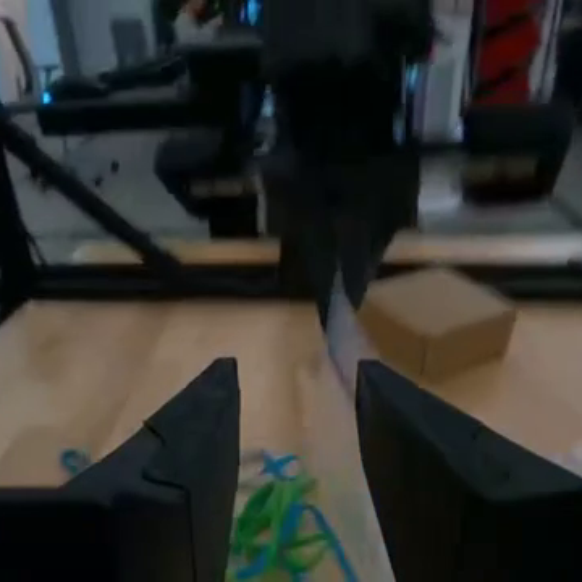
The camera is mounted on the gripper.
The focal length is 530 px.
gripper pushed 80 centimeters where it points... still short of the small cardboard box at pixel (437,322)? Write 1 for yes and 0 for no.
0

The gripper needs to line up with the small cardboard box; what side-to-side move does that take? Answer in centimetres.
right 16.5 centimeters

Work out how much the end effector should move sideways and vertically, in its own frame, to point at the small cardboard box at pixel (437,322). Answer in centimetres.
right 16.5 centimeters; down 13.7 centimeters

